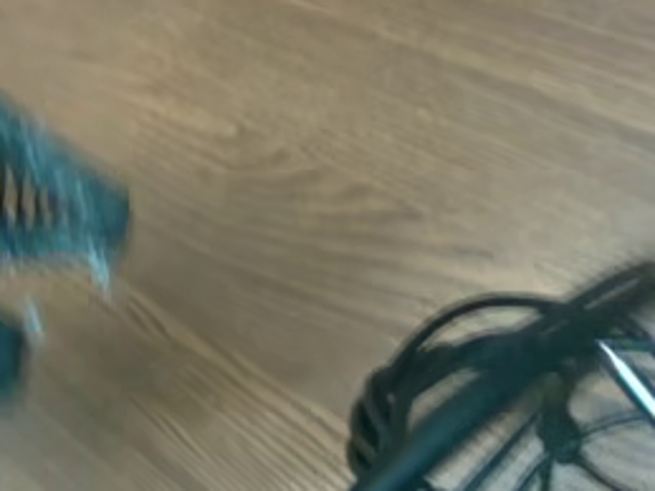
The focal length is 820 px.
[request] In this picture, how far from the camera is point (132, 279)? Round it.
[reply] 52 cm
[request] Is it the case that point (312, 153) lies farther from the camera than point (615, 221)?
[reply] yes
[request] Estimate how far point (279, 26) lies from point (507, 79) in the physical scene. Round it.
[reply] 16 cm
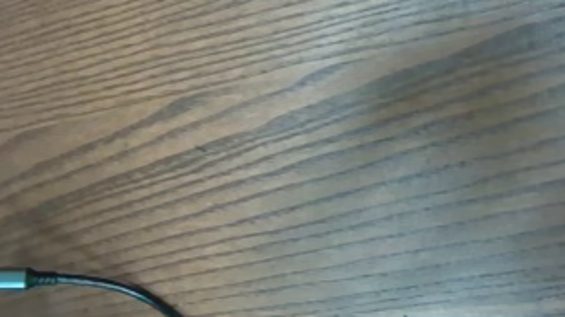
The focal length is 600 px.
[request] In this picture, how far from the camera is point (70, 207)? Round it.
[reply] 33 cm
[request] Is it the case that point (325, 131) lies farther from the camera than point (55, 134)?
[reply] no
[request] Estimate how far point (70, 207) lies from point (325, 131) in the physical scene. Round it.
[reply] 15 cm
